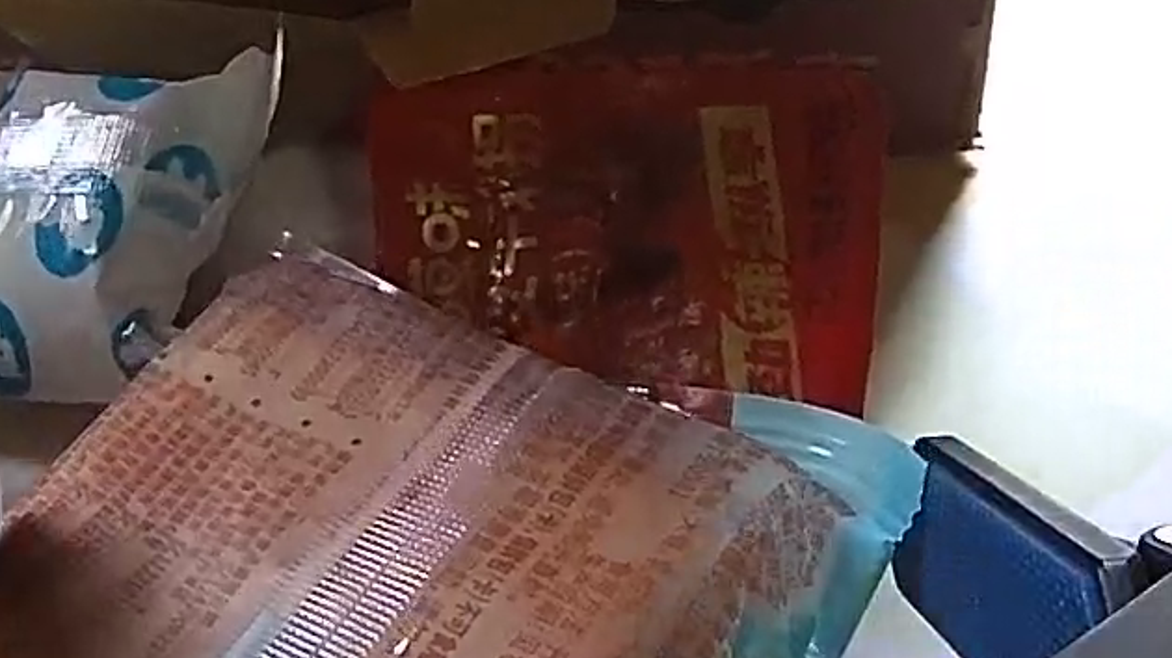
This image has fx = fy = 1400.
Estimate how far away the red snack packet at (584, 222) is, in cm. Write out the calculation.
True size ≈ 8.0 cm
Edge pixels: (375, 210), (878, 240)
Size in pixels = √((878 - 375)² + (240 - 210)²) = 504 px
Distance from the camera = focal length × true size / size in pixels = 1400 × 8.0 / 504 = 22.2 cm
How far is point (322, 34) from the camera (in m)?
0.239
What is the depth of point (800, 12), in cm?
21.9
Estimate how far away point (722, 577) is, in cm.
11.1
